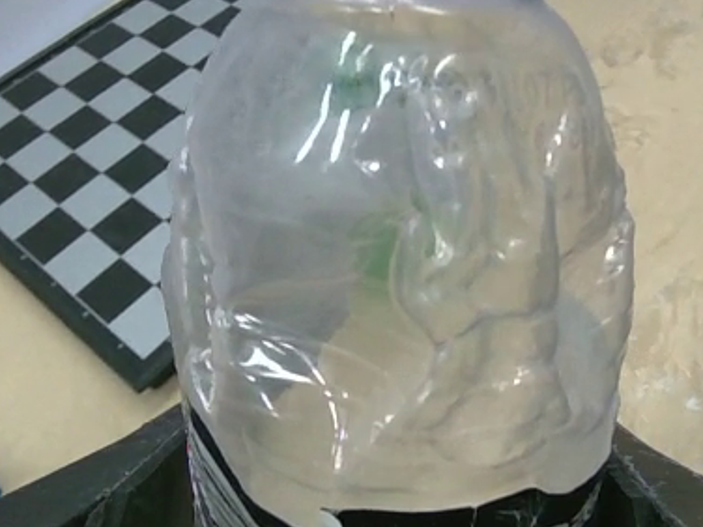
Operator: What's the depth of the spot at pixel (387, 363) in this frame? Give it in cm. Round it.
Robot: Estimated at 8 cm.
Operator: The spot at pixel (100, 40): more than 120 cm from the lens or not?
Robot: Nope
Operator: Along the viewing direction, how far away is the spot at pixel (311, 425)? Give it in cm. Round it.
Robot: Estimated at 8 cm.
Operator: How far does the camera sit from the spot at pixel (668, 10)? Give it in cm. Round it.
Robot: Its depth is about 55 cm.
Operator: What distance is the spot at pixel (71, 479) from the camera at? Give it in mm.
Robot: About 97 mm from the camera.
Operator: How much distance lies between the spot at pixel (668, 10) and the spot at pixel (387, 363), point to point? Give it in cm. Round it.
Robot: The distance is about 58 cm.
